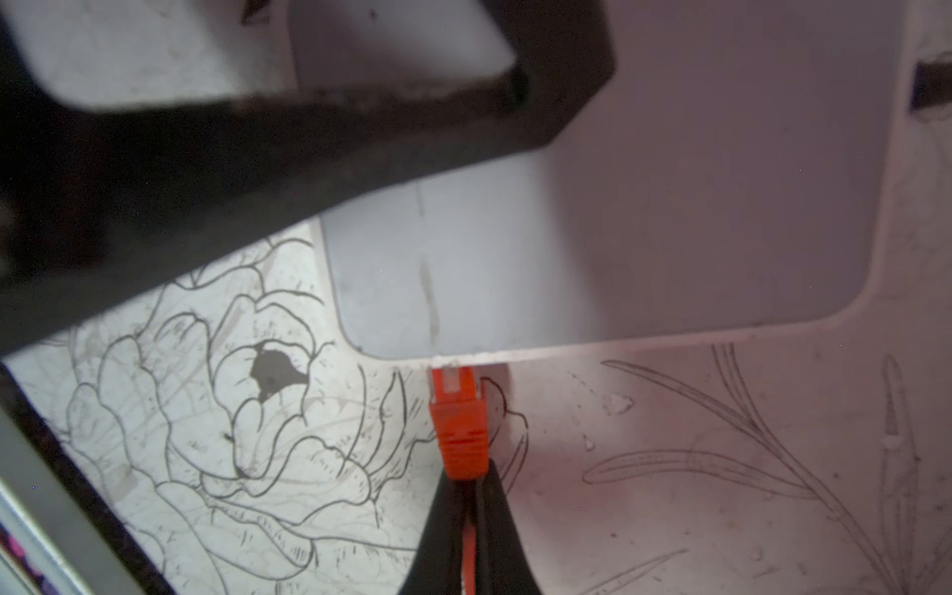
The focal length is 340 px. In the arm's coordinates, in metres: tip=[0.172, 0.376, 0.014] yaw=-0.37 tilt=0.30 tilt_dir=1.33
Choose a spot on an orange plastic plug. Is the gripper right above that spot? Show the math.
Orange plastic plug: pixel (459, 422)
Spot straight below the gripper: (463, 472)
Gap right in the image ≈ -0.001 m
Gap up in the image ≈ 0.024 m
Image right, in the arm's axes = (cos(yaw), sin(yaw)) = (cos(-0.37), sin(-0.37)) = (0.932, -0.362)
Image up, in the arm's axes = (-sin(yaw), cos(yaw)) = (0.362, 0.932)
Move = gap right · image right + gap up · image up = -0.001 · (0.932, -0.362) + 0.024 · (0.362, 0.932) = (0.008, 0.023) m
New position = tip + move = (0.172, 0.376) + (0.008, 0.023) = (0.180, 0.399) m
Distance to move = √(0.008² + 0.023²) = 0.024 m
Lined up (within 0.02 m)? 0.024 ≥ 0.02, so no
